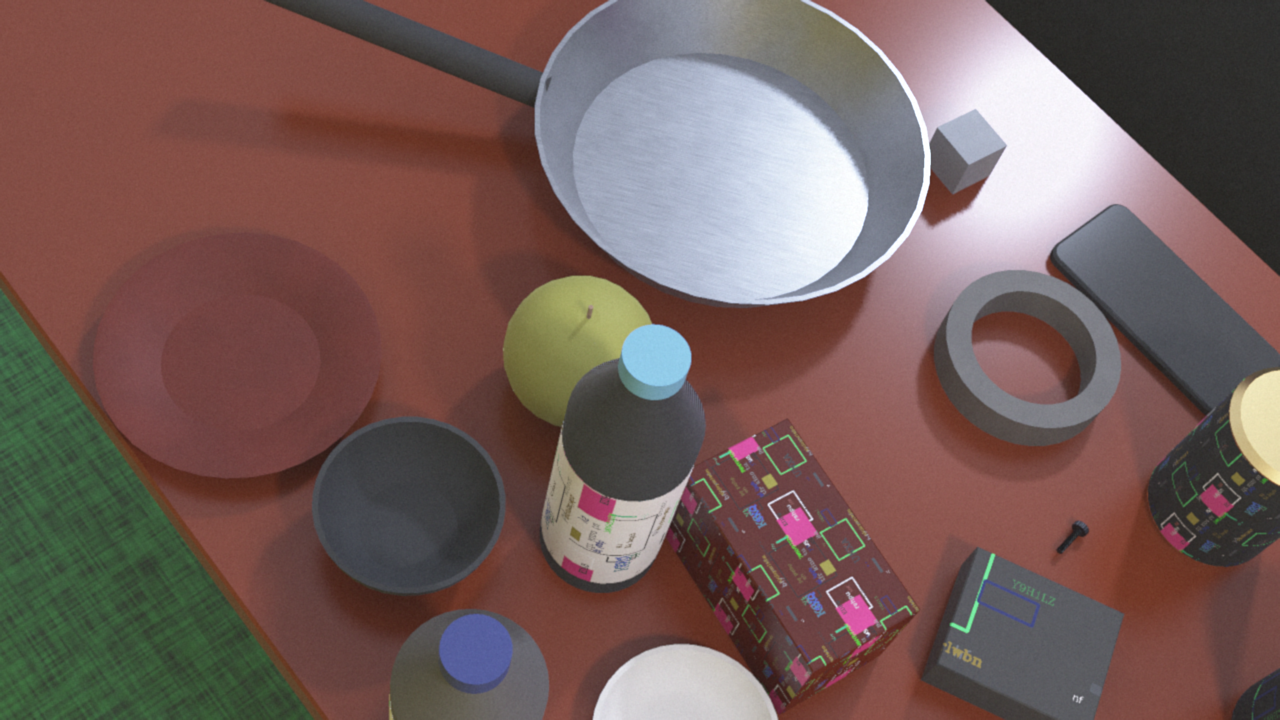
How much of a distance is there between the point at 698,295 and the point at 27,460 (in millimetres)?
1177

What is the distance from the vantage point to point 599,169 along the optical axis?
0.96 metres

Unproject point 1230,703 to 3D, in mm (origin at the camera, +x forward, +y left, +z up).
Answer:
(858, -321, -187)

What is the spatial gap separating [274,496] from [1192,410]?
0.54 metres

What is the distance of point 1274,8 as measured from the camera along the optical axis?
1.09 metres

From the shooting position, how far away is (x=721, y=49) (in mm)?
1019

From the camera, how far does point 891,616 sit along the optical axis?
30.46 inches

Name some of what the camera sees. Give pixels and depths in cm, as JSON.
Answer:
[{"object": "phone", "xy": [1162, 306], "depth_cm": 97.0}, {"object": "bolt", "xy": [1077, 531], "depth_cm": 88.8}]

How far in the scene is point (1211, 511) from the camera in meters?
0.85

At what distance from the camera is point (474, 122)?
97.2 centimetres

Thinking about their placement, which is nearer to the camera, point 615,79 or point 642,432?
point 642,432

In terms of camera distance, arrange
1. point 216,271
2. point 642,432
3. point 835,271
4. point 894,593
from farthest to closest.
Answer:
point 835,271 > point 216,271 > point 894,593 > point 642,432

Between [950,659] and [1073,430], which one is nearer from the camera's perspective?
[950,659]

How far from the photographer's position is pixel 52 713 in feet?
5.46

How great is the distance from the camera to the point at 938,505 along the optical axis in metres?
0.89

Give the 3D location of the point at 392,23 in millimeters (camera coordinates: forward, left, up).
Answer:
(921, 145, 197)

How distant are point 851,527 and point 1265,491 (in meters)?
0.22

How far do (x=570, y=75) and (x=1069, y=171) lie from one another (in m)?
0.33
